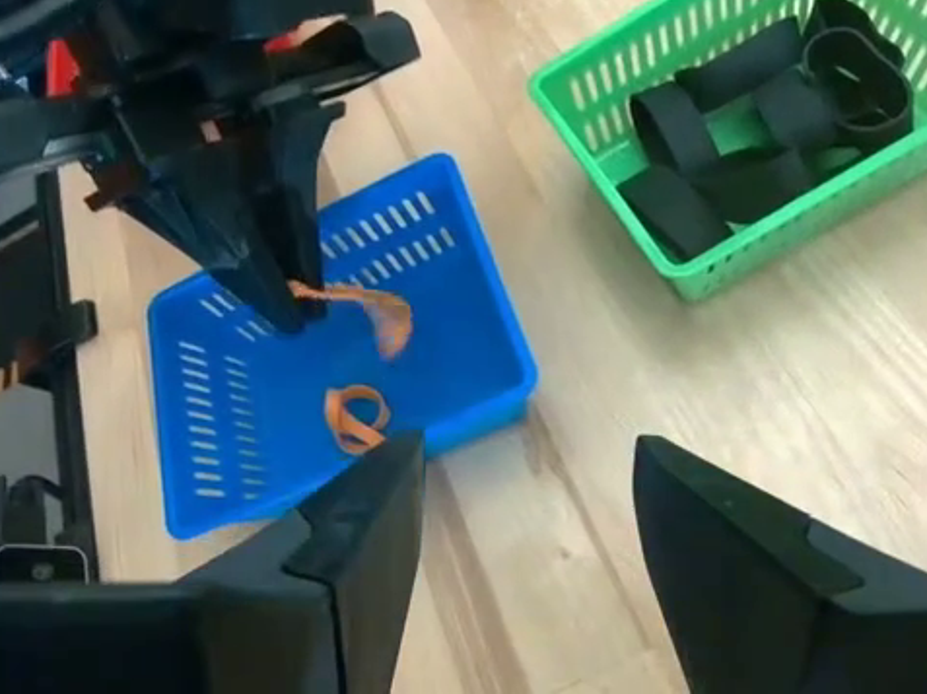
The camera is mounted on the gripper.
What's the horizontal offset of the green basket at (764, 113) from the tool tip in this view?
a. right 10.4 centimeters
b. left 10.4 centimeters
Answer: a
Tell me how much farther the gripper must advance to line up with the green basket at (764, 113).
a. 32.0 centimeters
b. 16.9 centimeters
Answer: b
